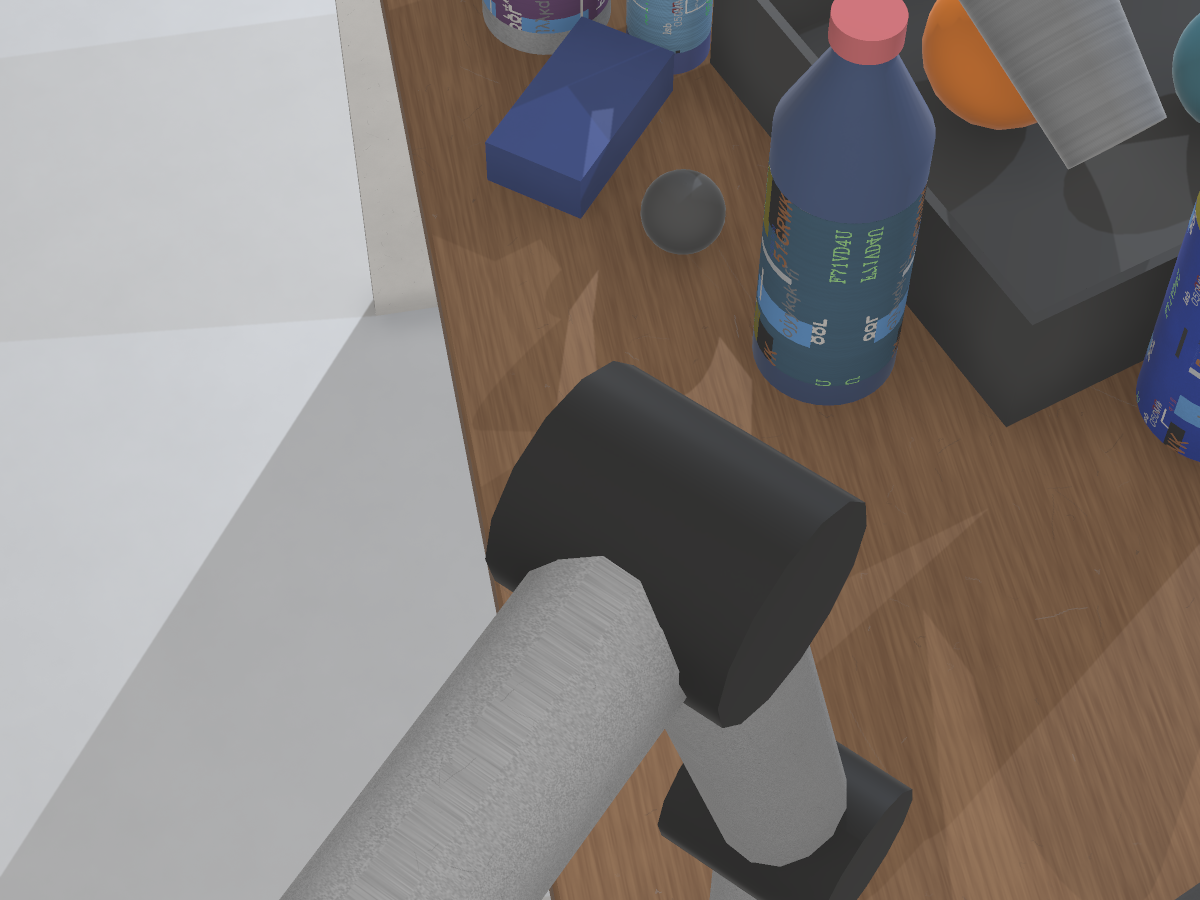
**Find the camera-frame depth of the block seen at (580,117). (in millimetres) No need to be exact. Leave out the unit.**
1102

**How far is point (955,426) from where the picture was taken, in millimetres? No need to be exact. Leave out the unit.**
1032

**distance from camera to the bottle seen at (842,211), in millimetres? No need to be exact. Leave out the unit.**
928

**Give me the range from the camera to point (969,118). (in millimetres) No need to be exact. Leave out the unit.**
1104

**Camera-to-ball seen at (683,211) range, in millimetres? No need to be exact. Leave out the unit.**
1057

